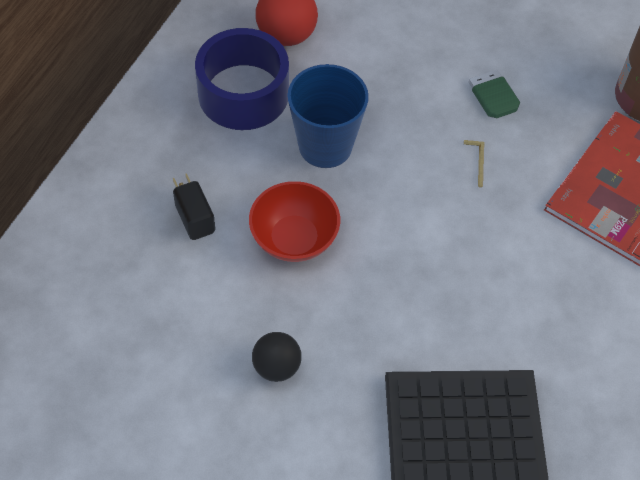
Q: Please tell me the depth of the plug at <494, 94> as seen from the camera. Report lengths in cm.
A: 112.3 centimetres
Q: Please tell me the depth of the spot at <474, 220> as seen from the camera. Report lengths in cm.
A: 105.5 centimetres
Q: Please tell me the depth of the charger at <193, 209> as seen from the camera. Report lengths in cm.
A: 101.3 centimetres
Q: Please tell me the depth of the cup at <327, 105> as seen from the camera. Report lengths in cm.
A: 108.4 centimetres
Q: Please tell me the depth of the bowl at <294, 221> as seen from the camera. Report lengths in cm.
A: 104.4 centimetres
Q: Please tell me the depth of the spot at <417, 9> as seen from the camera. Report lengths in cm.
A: 119.5 centimetres
